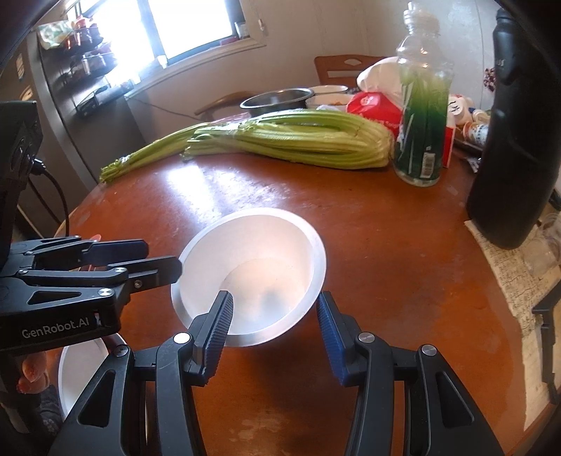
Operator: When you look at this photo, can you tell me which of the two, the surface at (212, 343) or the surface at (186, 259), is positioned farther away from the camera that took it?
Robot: the surface at (186, 259)
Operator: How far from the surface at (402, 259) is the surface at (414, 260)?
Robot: 0.013 meters
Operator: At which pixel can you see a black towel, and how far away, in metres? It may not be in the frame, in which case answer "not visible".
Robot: not visible
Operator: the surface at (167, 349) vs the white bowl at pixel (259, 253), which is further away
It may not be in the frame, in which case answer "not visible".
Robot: the white bowl at pixel (259, 253)
